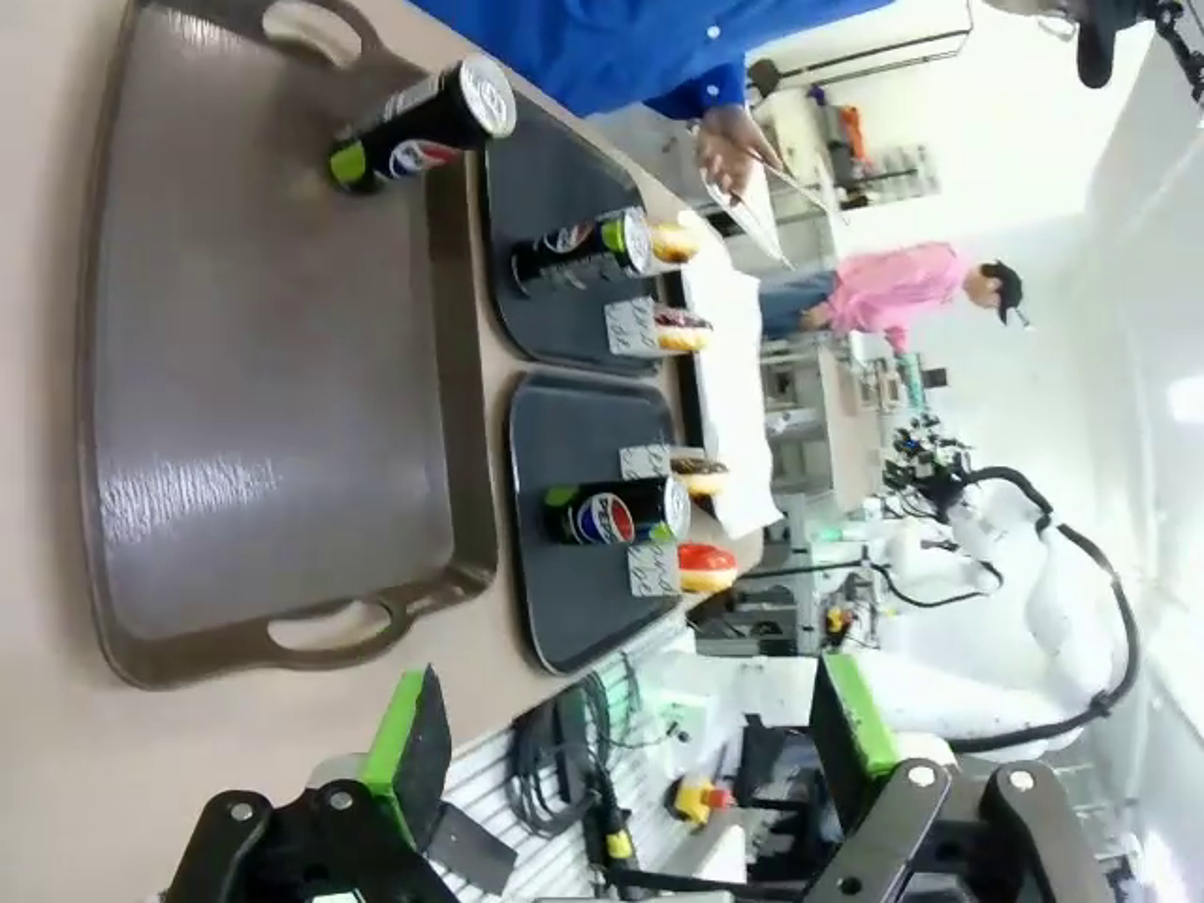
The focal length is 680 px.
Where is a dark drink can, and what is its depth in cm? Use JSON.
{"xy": [616, 512], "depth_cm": 54.2}
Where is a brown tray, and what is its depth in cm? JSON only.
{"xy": [286, 452], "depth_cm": 34.6}
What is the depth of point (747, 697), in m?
0.975
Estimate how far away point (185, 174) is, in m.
0.294
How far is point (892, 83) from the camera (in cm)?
345.8
